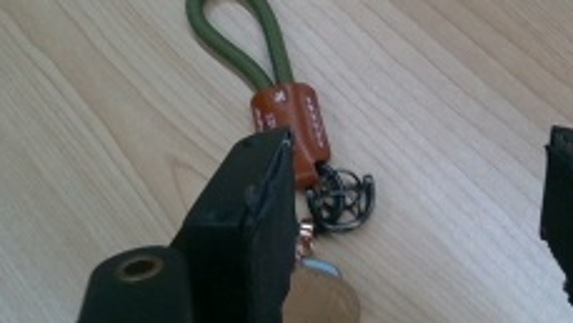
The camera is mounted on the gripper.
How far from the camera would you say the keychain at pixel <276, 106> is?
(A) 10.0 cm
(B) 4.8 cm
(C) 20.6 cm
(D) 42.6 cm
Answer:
C
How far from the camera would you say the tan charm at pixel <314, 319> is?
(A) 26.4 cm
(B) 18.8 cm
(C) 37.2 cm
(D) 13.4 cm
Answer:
B
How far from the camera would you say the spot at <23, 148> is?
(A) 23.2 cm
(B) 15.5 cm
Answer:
A
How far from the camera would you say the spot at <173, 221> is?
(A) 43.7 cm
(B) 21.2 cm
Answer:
B
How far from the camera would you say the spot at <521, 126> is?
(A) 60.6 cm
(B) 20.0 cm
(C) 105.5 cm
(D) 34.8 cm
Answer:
B
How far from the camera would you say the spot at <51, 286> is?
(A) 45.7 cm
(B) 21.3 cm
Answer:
B
